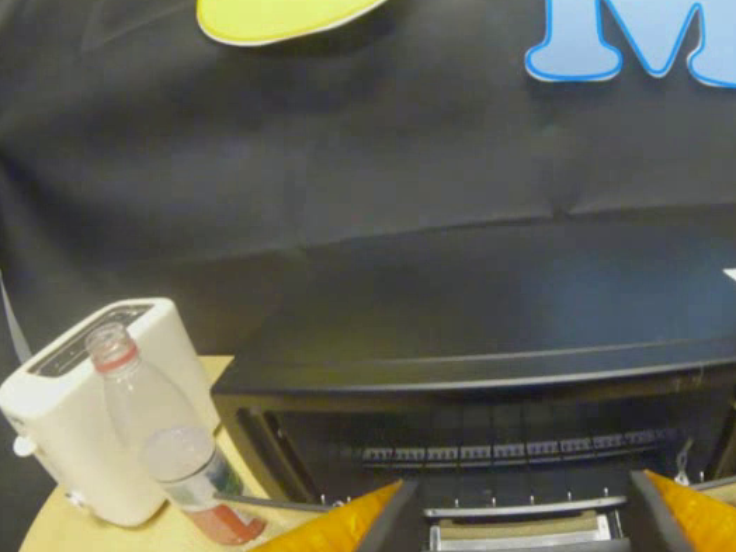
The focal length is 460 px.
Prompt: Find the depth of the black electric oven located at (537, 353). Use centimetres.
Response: The camera is 18.0 centimetres from the black electric oven located at (537, 353).

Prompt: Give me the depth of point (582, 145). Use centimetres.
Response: Estimated at 44.6 centimetres.

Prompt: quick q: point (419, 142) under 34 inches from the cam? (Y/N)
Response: Y

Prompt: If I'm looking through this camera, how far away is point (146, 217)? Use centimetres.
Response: Point (146, 217) sits about 58.2 centimetres away.

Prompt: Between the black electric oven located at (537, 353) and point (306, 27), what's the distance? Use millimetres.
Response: The distance is about 485 millimetres.

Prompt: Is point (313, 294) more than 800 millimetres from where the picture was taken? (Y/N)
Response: N

